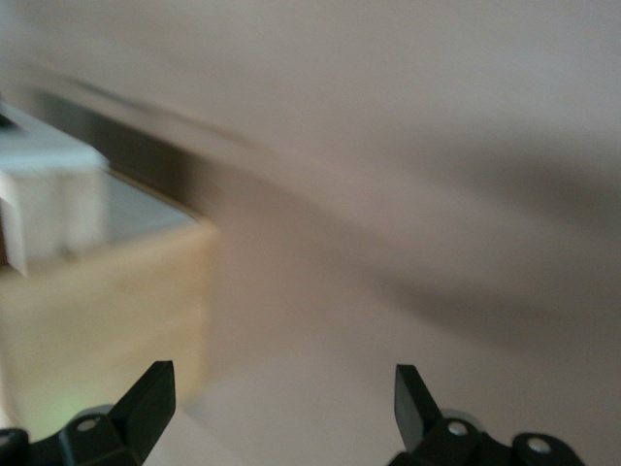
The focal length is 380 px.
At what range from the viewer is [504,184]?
0.240 metres

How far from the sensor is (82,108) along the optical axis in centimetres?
49.7

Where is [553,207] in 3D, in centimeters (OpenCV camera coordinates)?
(14.7, -1.7, 22.8)

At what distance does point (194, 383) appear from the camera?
474mm

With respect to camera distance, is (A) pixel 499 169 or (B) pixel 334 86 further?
(B) pixel 334 86

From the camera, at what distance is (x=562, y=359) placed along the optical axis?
0.247m

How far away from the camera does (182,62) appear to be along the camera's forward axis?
37.3 centimetres

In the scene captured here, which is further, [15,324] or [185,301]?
[185,301]

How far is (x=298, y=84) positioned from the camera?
305 mm

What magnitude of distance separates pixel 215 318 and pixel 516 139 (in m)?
0.361

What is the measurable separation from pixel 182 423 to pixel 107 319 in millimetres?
310

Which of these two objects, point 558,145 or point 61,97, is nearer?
point 558,145

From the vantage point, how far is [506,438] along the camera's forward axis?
28.2cm

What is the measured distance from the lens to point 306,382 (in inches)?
15.32

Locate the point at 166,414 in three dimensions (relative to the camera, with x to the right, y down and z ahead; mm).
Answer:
(-56, 68, 142)

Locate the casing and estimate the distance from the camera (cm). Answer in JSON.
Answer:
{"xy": [107, 311], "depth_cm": 32.7}

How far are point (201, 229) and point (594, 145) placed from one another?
1.095 feet

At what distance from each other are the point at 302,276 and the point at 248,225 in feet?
0.249
